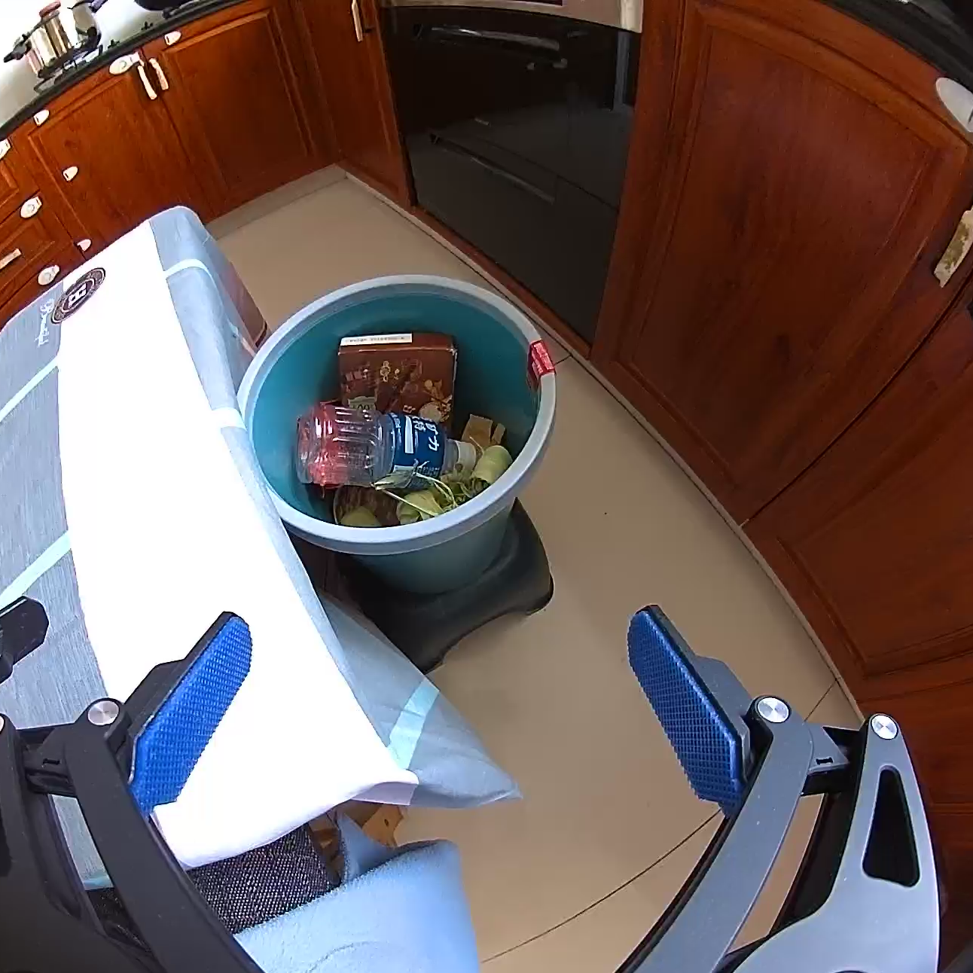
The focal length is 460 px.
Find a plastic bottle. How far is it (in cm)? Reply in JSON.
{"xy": [343, 446], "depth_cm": 37.1}
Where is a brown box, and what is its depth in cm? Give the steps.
Location: (385, 372)
Edges: (338, 372), (453, 382)
Size in the image = √((453 − 338)² + (382 − 372)²) = 115 px
Actual size ≈ 10.3 cm
Distance from the camera = focal length × actual size / size in the image = 460 × 10.3 / 115 = 41.2 cm
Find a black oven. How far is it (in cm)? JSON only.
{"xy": [515, 107], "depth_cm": 47.7}
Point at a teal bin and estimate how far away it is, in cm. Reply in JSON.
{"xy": [373, 303], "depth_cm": 37.6}
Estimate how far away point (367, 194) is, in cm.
119.1
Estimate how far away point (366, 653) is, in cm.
28.7
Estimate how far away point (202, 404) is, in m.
0.257
